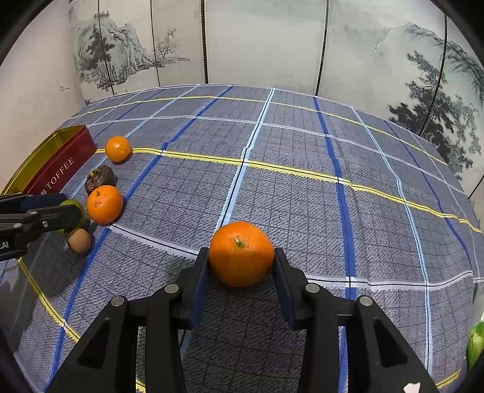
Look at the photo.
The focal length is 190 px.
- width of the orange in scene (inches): 1.5
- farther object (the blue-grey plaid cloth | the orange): blue-grey plaid cloth
